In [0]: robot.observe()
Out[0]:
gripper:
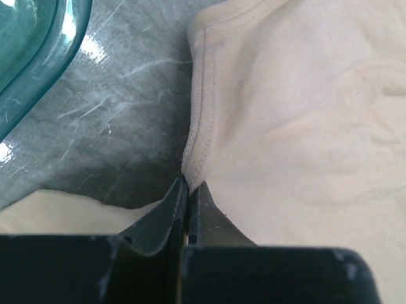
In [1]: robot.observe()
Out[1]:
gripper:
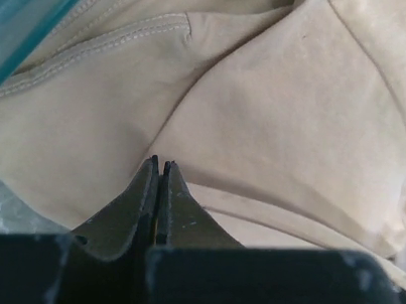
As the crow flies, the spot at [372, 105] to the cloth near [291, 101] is 5.6 cm.
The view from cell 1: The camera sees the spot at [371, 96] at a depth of 22.9 cm.
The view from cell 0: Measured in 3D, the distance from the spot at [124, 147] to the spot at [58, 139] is 5.0 cm.
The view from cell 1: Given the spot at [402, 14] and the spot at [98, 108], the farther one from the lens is the spot at [402, 14].
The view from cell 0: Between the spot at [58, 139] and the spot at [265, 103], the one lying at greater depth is the spot at [265, 103].
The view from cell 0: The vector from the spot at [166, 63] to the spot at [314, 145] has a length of 17.9 cm.
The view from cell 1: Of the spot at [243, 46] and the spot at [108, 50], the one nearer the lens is the spot at [108, 50].
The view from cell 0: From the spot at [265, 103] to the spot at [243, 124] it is 3.0 cm.
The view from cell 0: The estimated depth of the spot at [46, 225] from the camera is 23.9 cm.
